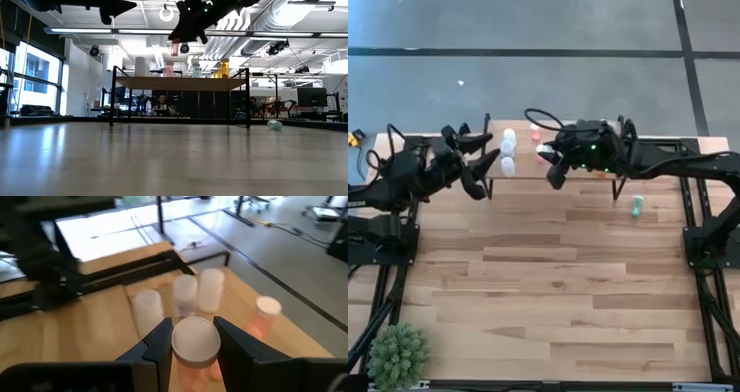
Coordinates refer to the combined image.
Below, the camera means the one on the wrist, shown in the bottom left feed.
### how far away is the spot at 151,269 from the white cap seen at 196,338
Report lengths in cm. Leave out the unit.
50.5

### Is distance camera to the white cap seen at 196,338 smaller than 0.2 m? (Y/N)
Y

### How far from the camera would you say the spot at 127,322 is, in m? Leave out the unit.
0.439

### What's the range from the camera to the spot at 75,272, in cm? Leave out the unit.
52.1

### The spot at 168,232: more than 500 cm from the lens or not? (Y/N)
N

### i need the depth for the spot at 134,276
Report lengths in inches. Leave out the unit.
22.0

